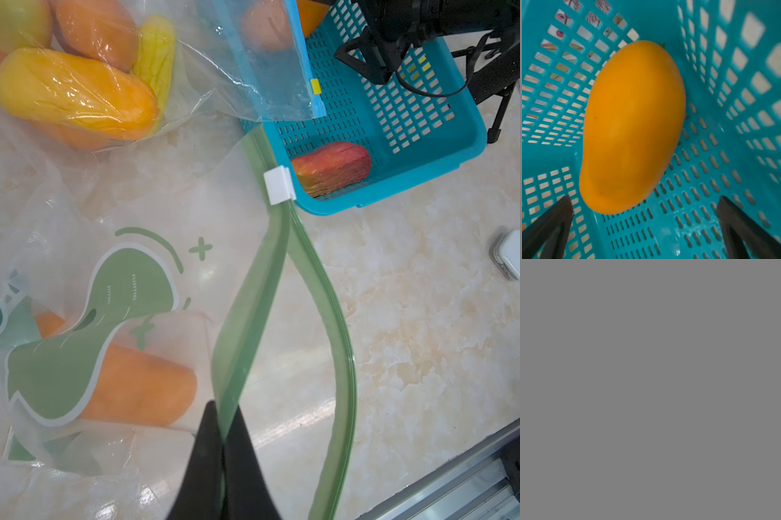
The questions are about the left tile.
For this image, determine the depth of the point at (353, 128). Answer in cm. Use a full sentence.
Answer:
From the viewpoint of this photo, the point at (353, 128) is 42.4 centimeters away.
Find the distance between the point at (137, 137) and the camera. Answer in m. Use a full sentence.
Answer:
Looking through the camera, the point at (137, 137) is about 0.239 meters away.
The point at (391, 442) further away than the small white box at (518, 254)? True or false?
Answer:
false
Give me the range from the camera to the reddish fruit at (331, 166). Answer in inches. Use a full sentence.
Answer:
Looking through the camera, the reddish fruit at (331, 166) is about 13.6 inches away.
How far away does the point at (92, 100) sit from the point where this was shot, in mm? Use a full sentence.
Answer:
The z-distance from the camera to the point at (92, 100) is 197 millimeters.
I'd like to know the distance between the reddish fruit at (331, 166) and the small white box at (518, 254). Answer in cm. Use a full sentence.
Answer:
Going straight from the reddish fruit at (331, 166) to the small white box at (518, 254) covers 33.8 centimeters.
